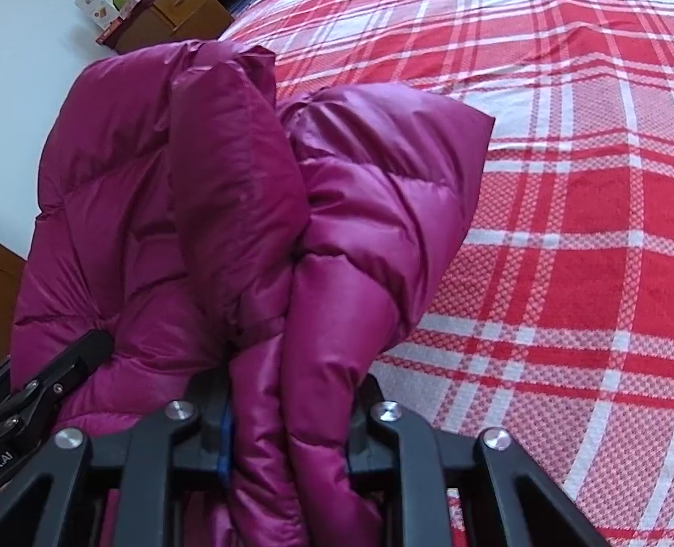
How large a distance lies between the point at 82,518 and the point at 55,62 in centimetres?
209.7

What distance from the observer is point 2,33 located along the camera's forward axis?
3.005ft

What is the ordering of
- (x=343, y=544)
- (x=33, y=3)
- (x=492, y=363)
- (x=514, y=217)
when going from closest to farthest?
1. (x=343, y=544)
2. (x=492, y=363)
3. (x=514, y=217)
4. (x=33, y=3)

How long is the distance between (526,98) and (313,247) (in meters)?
0.153

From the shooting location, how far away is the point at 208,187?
0.322 ft

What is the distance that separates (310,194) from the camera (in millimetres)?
115

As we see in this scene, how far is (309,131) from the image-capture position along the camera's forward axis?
4.86 inches

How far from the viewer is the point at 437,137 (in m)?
0.126

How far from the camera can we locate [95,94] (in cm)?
13.9

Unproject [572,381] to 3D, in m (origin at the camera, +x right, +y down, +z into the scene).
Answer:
(0.081, 0.037, 0.102)

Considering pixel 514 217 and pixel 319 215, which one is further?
pixel 514 217

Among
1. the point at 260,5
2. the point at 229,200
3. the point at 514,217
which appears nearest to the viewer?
the point at 229,200

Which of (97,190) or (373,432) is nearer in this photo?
(373,432)

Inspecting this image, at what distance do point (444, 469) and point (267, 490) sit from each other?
0.147ft

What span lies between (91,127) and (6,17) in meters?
2.037

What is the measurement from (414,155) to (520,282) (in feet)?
0.204

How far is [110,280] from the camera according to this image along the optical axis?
152mm

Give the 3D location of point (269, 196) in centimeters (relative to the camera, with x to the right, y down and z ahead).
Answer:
(-1.9, -2.2, 10.0)

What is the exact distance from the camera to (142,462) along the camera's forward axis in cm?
6.0

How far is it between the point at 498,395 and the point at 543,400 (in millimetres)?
17

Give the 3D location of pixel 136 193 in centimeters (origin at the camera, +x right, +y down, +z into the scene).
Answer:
(-9.0, -3.6, 14.5)

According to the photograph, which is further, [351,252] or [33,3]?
[33,3]

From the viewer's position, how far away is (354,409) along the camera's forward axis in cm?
9.3
